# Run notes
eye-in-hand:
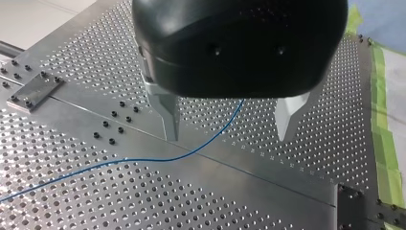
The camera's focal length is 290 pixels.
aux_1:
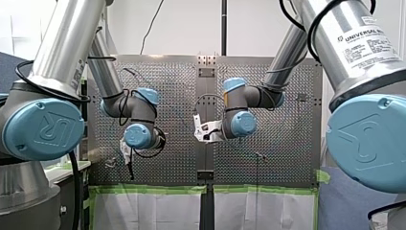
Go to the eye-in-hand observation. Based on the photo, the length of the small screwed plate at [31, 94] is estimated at 9.8 cm.
